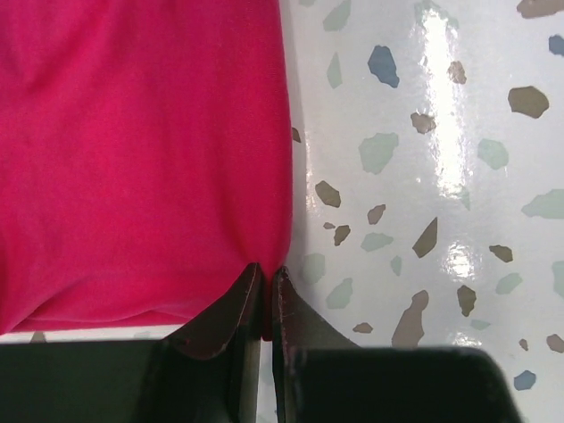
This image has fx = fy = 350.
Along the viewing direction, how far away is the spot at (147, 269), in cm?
About 16.6 cm
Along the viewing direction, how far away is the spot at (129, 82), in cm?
About 16.1 cm
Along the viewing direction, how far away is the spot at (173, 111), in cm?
About 16.1 cm
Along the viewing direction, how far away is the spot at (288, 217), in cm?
About 15.3 cm
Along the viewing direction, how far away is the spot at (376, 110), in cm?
About 15.2 cm
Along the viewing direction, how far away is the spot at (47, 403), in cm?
About 3.0 cm
